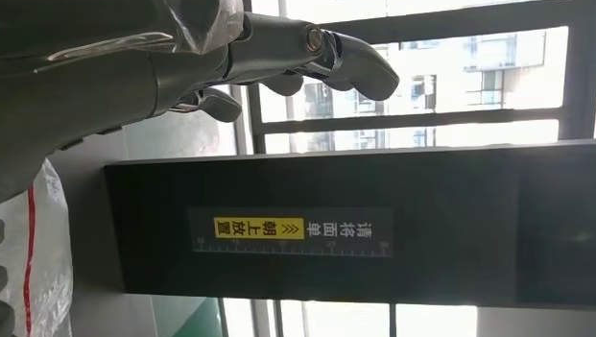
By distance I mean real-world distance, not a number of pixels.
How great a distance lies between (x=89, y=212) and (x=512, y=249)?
389mm

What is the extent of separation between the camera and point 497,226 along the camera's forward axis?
1.124 ft

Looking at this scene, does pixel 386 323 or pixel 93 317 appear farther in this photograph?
pixel 386 323

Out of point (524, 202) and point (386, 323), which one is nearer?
point (524, 202)

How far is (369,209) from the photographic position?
0.363 m

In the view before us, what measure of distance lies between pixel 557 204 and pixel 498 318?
2658 millimetres

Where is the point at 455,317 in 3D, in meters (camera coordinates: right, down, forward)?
(1.141, 1.080, 2.941)

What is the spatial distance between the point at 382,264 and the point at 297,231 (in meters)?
0.083

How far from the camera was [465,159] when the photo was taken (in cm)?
34.3

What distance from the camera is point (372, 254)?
36.8 cm

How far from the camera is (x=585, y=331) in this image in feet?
7.903

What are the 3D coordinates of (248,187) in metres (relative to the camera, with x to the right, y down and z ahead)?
(-0.047, 0.018, 0.389)

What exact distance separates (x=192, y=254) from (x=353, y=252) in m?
0.163

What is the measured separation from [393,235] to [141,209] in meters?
0.252

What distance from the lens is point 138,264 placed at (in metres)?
0.432

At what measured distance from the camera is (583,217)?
1.092ft

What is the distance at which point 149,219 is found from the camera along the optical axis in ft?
1.376

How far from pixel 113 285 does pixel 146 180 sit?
12.2cm

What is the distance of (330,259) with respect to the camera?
0.378 meters

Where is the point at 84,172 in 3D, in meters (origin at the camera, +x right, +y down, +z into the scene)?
(-0.208, 0.004, 0.399)

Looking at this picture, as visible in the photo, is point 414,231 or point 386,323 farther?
point 386,323
